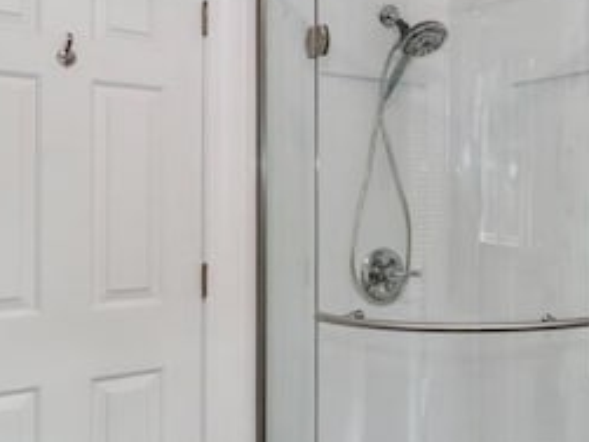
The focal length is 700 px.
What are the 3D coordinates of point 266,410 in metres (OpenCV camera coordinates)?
(-0.07, 0.57, 2.16)

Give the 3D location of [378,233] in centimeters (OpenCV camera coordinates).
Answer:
(25, 4, 199)

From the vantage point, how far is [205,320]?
2.08 meters

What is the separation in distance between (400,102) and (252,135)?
18.2 inches

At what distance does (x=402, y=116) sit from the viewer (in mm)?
1947

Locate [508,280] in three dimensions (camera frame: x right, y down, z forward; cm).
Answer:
(59, 16, 185)

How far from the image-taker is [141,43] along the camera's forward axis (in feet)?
6.48

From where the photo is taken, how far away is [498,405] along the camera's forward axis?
2.02m

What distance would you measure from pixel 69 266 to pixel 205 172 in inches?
17.1

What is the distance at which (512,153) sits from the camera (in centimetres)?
183

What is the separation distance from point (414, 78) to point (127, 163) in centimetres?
81

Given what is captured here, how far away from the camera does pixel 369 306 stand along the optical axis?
6.51 feet

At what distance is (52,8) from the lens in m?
1.87

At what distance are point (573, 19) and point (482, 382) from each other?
3.47 feet

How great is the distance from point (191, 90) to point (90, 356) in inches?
30.1

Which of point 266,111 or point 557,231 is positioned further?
point 266,111

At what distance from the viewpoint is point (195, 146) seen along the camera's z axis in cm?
205

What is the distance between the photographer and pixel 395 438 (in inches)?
80.8

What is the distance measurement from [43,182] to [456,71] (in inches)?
43.8
